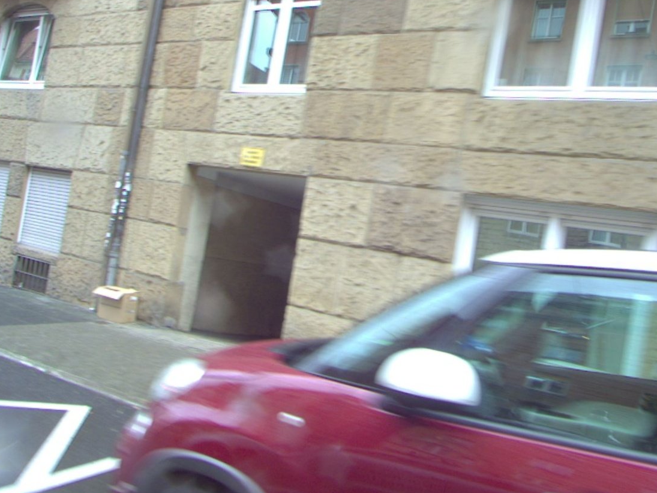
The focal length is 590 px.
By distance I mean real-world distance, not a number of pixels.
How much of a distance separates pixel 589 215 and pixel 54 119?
9.01m

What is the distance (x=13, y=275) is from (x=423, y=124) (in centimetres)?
814

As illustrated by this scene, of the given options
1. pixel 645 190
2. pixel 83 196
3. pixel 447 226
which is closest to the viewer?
pixel 645 190

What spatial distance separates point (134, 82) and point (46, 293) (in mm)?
3828

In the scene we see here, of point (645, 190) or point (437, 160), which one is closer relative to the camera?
point (645, 190)

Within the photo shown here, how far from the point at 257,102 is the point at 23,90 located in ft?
19.6

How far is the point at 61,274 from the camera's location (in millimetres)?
10081

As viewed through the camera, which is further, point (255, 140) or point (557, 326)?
point (255, 140)

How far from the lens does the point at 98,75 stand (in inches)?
398

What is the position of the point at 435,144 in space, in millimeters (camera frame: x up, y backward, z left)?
(1117, -6746, -1225)

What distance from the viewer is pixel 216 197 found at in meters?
10.00

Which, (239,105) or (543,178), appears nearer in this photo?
(543,178)

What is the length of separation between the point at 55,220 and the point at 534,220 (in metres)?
8.19

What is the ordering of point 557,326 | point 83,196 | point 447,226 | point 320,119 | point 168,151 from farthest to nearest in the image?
point 83,196
point 168,151
point 320,119
point 447,226
point 557,326

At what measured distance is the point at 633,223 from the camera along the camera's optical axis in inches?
226

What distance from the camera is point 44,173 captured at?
10838 millimetres

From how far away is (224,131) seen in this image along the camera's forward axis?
8.44 m

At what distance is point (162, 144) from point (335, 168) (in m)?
3.16

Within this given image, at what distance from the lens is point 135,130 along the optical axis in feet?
30.5

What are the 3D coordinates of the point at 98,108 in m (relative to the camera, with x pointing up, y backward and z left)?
(2.22, -10.00, 3.84)

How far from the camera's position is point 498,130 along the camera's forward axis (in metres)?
6.37

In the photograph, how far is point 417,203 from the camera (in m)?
6.79

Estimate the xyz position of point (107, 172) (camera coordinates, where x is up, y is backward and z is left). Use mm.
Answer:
(1154, -9722, 3590)
